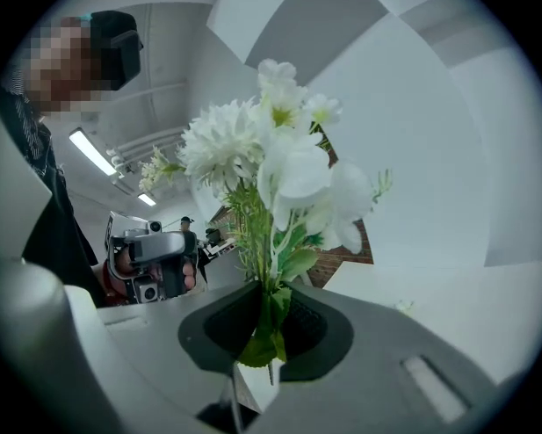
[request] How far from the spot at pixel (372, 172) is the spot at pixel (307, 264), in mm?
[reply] It's about 390 millimeters.
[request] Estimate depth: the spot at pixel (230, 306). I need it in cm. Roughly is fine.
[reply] 6 centimeters, roughly.
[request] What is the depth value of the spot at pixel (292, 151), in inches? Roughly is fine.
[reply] Maybe 3 inches.
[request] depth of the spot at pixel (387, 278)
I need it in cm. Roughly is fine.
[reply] It's about 39 centimeters away.
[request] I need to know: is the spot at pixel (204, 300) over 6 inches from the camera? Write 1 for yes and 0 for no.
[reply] 0
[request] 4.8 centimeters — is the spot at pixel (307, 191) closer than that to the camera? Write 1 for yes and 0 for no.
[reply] 0
